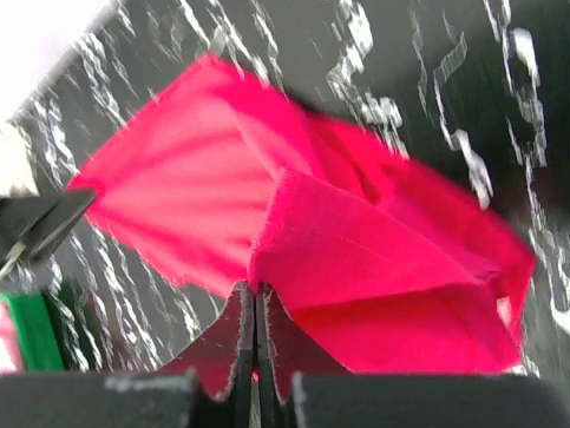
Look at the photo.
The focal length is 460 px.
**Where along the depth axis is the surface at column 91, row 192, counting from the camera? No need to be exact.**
18 in.

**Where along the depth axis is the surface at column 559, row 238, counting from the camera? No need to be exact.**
13 in.

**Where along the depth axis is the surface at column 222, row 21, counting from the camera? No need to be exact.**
18 in.

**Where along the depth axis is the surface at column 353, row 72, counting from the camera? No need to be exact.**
16 in.

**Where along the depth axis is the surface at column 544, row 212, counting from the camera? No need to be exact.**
13 in.

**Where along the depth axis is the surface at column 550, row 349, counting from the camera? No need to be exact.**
13 in.

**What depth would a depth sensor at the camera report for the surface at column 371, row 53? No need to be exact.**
15 in.

